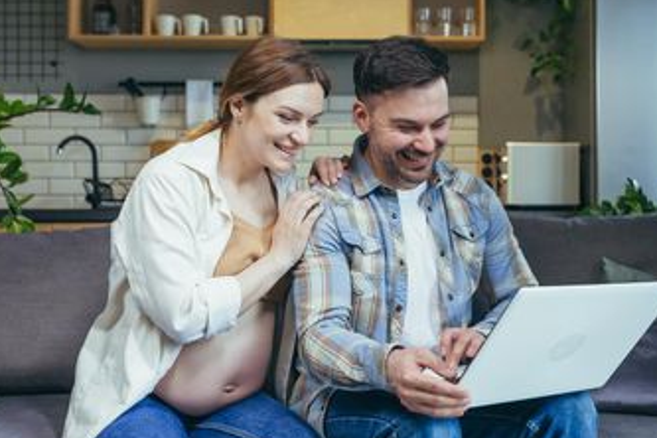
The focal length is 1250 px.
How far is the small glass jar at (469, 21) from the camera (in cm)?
556.2
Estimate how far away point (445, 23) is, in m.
5.551
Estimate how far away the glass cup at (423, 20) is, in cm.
552.0
